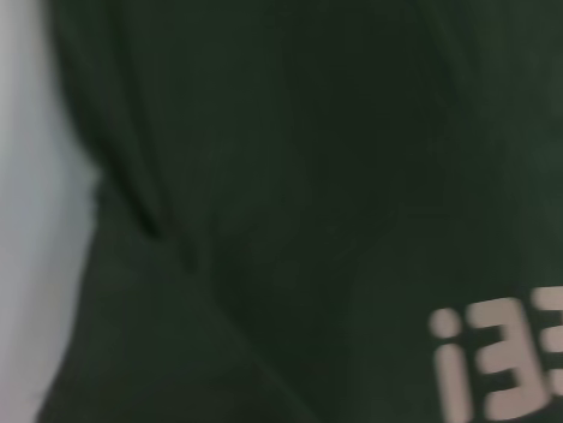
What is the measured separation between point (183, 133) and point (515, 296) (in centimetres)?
18.3

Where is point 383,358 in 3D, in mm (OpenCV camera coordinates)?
(45, 65, 327)

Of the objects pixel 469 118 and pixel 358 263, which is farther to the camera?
pixel 469 118

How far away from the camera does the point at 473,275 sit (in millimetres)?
362

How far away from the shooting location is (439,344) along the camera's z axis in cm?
34.3

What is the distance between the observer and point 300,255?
32.4 cm

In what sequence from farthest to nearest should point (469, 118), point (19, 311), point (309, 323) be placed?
point (469, 118) → point (309, 323) → point (19, 311)

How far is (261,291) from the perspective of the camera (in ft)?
1.017

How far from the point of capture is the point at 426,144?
373 mm

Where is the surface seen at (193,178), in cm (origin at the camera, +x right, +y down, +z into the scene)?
(-3.8, -1.4, 31.2)

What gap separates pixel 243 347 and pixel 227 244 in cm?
4.4

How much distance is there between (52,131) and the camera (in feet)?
0.961

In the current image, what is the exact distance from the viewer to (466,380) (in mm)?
343

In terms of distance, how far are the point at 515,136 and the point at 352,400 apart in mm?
177

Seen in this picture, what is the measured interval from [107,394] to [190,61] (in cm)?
15.0

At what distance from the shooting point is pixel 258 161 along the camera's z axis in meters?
0.329

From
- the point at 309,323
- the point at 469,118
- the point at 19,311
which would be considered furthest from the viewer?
the point at 469,118

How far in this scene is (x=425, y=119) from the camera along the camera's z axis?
0.378m

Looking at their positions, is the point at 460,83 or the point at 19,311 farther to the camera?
the point at 460,83

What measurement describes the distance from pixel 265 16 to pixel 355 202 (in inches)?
3.98

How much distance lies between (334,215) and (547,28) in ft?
0.649

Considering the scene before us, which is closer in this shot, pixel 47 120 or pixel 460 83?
pixel 47 120

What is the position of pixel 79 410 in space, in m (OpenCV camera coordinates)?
(-0.073, 0.072, 0.264)
